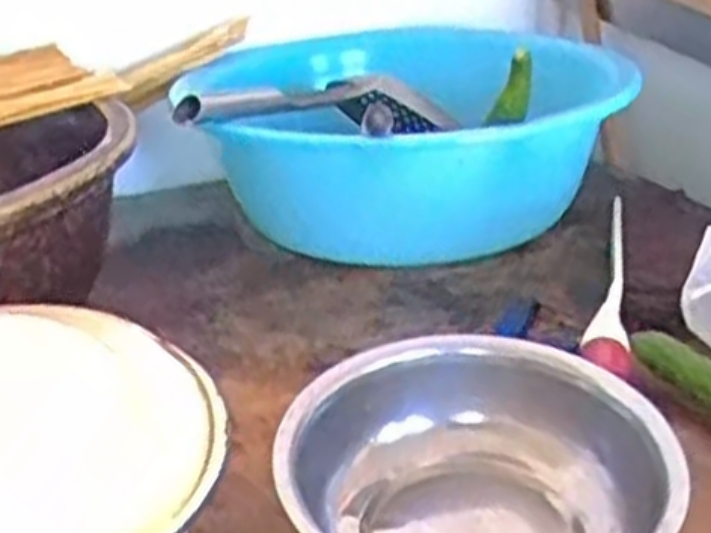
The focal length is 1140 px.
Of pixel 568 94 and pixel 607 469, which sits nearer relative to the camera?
pixel 607 469

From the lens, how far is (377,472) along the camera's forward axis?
63.4cm

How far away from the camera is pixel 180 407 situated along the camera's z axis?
1.888ft

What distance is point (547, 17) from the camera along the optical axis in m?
1.311

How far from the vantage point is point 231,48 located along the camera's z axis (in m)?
1.035

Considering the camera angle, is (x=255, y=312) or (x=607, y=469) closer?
(x=607, y=469)

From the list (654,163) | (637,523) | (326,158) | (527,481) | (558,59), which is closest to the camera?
(637,523)

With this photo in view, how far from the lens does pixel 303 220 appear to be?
0.888m

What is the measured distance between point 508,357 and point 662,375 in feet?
0.396

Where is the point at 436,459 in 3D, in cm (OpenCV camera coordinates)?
(4.6, 11.0, 64.5)

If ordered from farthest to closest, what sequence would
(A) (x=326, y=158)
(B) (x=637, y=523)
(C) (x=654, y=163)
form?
(C) (x=654, y=163) > (A) (x=326, y=158) > (B) (x=637, y=523)

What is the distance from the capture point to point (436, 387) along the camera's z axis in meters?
0.636

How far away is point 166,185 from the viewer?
1.127 m

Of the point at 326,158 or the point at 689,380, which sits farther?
the point at 326,158

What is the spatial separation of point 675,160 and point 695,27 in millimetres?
220

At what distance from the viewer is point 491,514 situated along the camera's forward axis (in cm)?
61.6

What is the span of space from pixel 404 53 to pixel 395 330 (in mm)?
367

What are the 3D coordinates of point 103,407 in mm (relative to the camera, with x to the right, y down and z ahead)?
(-128, 72, 577)

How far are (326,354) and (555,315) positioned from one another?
165 millimetres

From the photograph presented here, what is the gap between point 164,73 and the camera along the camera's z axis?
3.376ft

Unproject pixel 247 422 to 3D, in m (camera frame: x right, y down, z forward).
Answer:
(-0.065, 0.095, 0.688)

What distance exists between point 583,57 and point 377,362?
480mm

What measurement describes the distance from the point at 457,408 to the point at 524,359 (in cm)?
4.7
